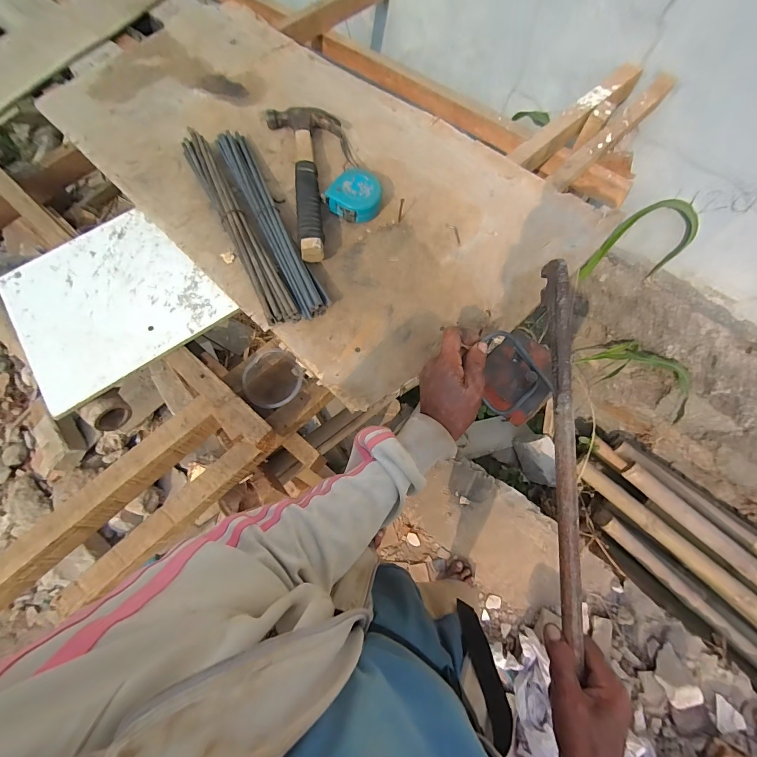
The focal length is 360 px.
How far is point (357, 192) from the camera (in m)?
0.56
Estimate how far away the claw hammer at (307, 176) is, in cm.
59.6
